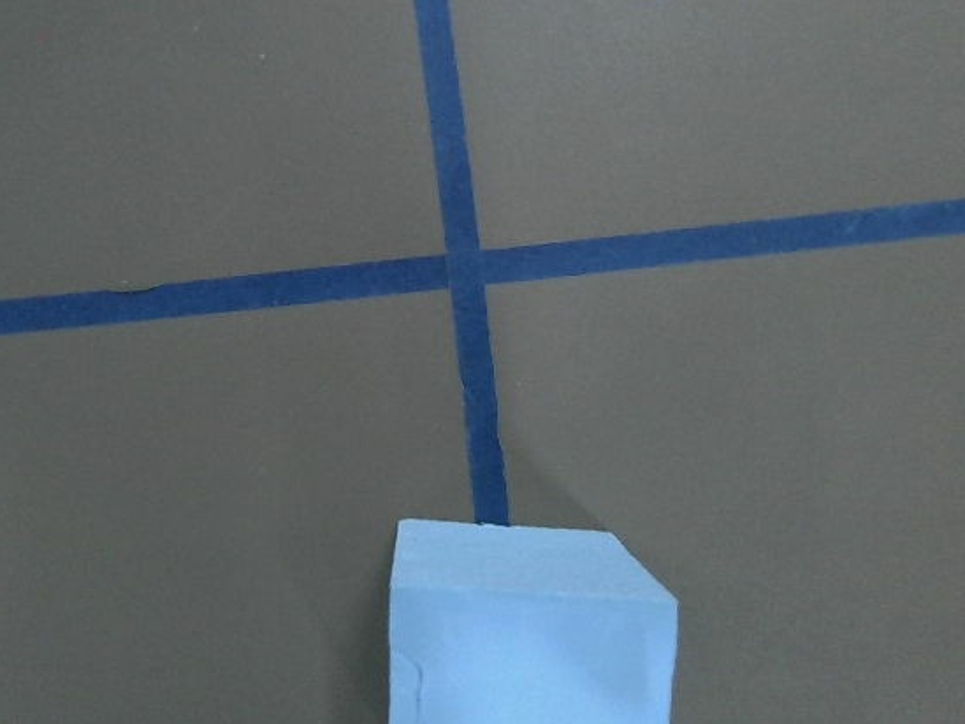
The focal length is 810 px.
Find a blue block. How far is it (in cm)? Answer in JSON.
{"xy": [526, 628], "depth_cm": 16.3}
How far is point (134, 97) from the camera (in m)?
0.235
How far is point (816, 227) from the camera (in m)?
0.228
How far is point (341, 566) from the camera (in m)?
0.228
